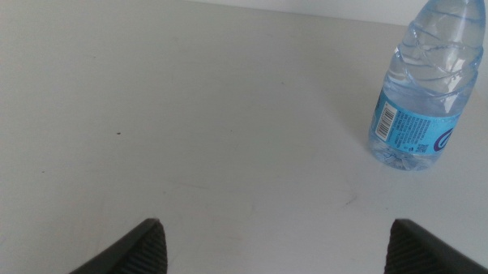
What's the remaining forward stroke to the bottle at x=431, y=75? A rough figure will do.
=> Something like 0.16 metres.
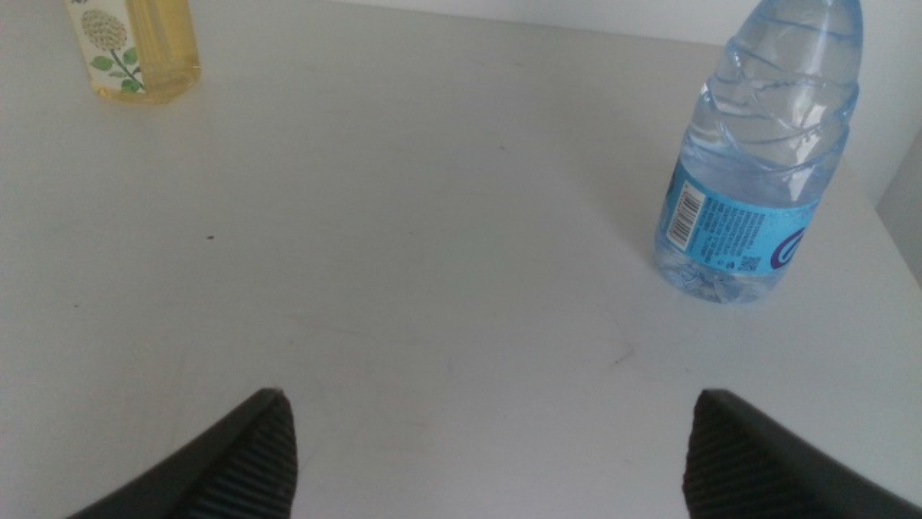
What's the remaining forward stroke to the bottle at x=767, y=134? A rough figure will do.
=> Something like 0.16 metres.
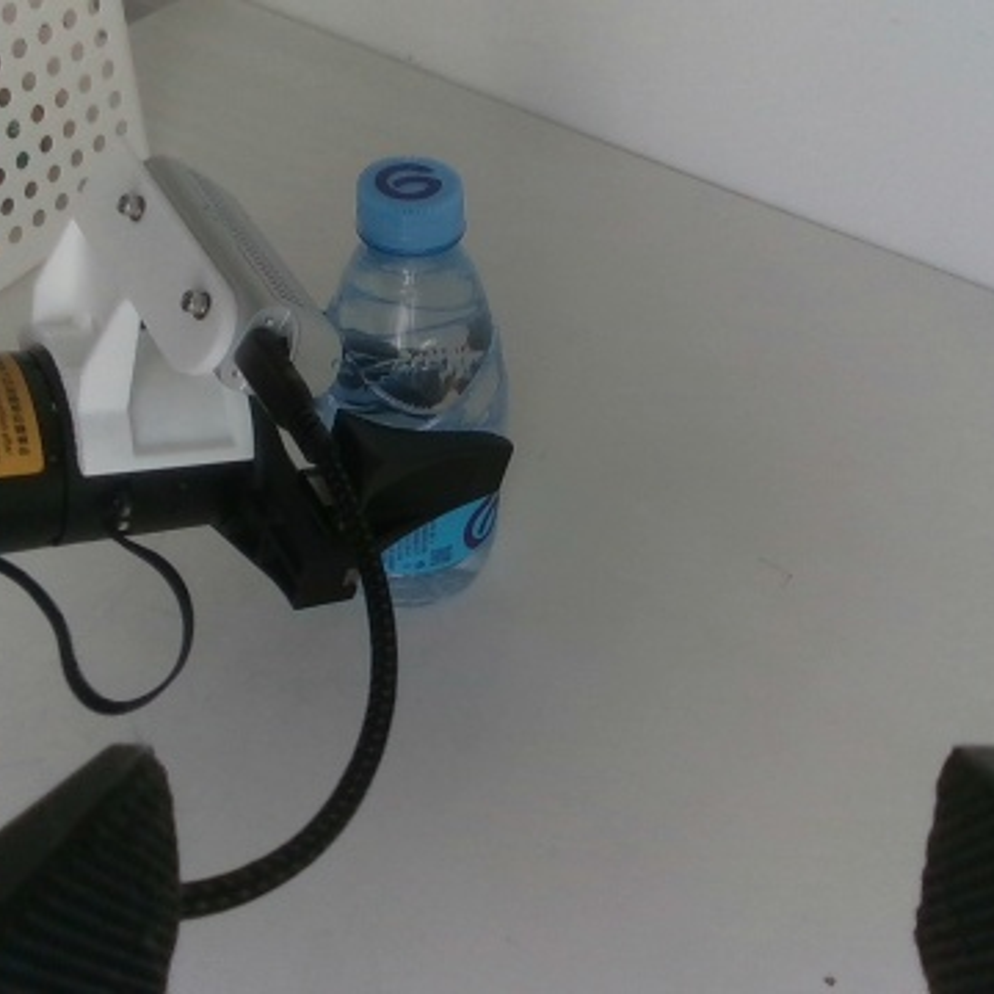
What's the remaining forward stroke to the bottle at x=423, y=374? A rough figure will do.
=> Something like 0.26 metres.
